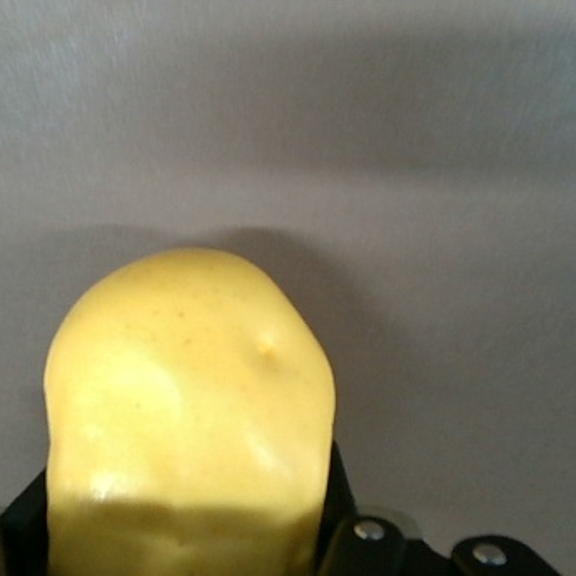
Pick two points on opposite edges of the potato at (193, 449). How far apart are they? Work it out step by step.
Physical size ≈ 5.0 cm
Edge pixels: (50, 449), (328, 449)
Apparent size = 328 − 50 = 278 px
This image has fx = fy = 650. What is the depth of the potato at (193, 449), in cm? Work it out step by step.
Depth = focal length × physical size ÷ apparent size = 650 × 5.0 ÷ 278 = 11.7 cm
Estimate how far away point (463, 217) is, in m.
0.15
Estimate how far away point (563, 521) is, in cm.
16.3
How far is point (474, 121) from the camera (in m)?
0.14
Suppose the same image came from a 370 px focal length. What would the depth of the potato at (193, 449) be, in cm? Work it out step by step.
Depth = focal length × physical size ÷ apparent size = 370 × 5.0 ÷ 278 = 6.7 cm
